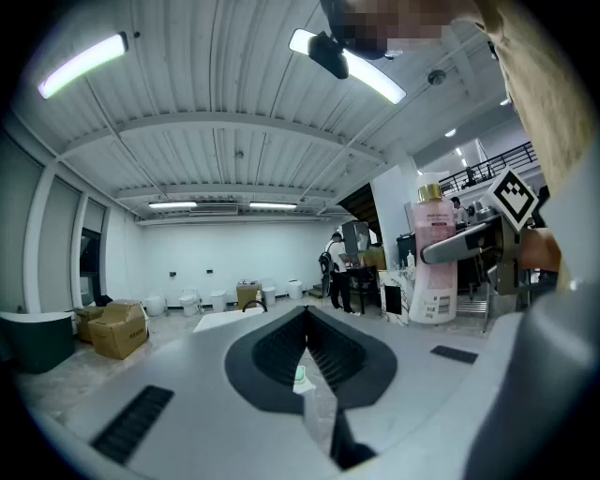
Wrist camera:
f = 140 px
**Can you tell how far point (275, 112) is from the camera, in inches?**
The range from the camera to point (275, 112) is 53.4 inches.

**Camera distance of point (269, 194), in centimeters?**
Looking through the camera, point (269, 194) is about 303.3 centimeters away.

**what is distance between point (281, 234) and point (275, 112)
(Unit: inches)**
distance from point (281, 234) to point (275, 112) is roughly 137.6 inches

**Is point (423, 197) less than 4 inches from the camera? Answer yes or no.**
No.

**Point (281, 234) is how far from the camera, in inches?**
The range from the camera to point (281, 234) is 178.6 inches.

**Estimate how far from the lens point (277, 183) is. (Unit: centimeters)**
Point (277, 183) sits 300.1 centimeters from the camera.

